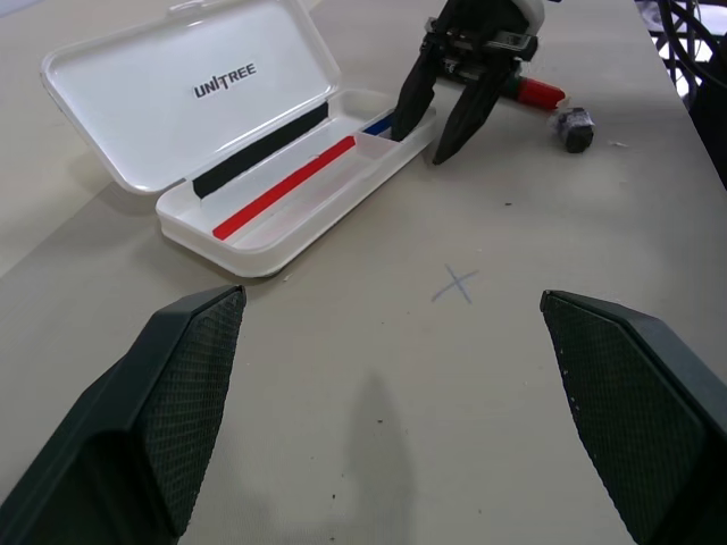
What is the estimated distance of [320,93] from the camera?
341mm

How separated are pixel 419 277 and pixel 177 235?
0.133 m

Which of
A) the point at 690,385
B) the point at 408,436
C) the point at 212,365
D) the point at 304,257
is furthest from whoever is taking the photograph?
the point at 304,257

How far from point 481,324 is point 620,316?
12.3cm

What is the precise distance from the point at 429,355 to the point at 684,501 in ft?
0.423

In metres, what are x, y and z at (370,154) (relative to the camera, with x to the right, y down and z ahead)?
(0.006, -0.083, 0.308)

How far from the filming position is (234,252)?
8.62 inches

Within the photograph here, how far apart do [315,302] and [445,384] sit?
2.81 inches

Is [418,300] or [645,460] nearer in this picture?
[645,460]

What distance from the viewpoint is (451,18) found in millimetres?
281

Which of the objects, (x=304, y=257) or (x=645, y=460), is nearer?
(x=645, y=460)

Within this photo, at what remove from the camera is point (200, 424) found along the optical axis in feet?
0.249

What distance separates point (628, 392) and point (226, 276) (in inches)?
7.88

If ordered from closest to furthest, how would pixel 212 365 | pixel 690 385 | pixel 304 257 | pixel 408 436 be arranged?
pixel 690 385, pixel 212 365, pixel 408 436, pixel 304 257

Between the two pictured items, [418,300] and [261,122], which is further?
[261,122]

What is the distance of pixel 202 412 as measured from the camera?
0.077 metres

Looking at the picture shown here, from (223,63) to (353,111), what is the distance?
10.7cm

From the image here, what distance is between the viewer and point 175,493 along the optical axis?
0.066 meters

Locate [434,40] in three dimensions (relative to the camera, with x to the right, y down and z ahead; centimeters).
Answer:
(4.8, -15.6, 29.3)

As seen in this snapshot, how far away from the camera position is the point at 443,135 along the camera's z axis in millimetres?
289

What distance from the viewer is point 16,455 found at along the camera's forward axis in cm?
16.7

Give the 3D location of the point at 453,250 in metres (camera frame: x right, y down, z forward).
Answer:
(0.048, -0.013, 0.233)

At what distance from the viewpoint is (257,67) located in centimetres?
30.5
